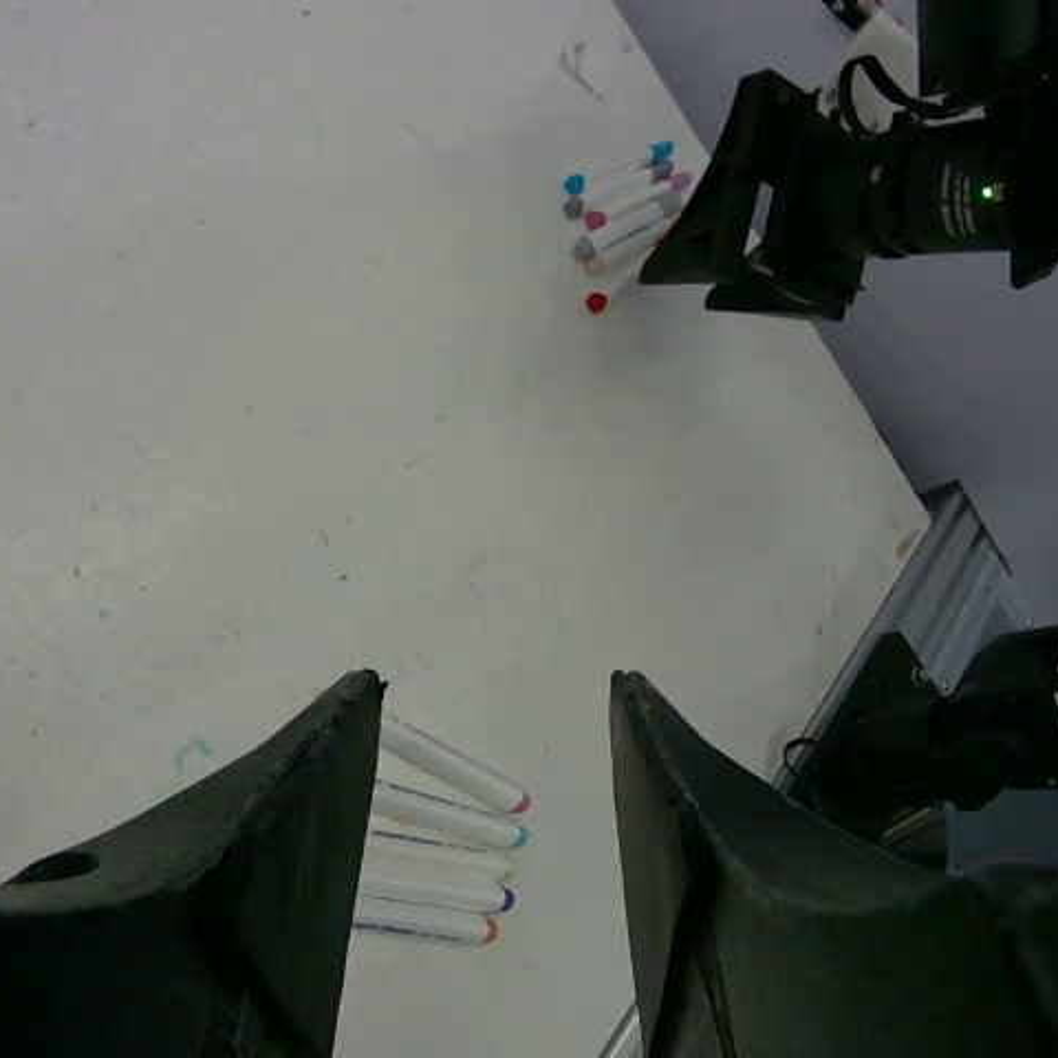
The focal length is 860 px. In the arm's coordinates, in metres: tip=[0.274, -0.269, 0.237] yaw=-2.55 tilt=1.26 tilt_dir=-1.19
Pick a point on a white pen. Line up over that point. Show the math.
White pen: pixel (411, 743)
Spot straight below the gripper: (188, 774)
Gap right in the picture ~ 0.092 m
Gap up in the picture ~ 0.018 m
Picture right, in the arm's axes = (cos(yaw), sin(yaw)) = (cos(-2.55), sin(-2.55)) = (-0.830, -0.558)
Picture up, in the arm's axes = (-sin(yaw), cos(yaw)) = (0.558, -0.830)
Move = gap right * picture right + gap up * picture up = 0.092 * (-0.830, -0.558) + 0.018 * (0.558, -0.830) = (-0.066, -0.066) m
Target = tip + move = (0.274, -0.269) + (-0.066, -0.066) = (0.208, -0.335) m
Distance to move = sqrt((-0.066)**2 + (-0.066)**2) = 0.093 m
Lined up already (within 0.02 m)? 0.093 >= 0.02, so no
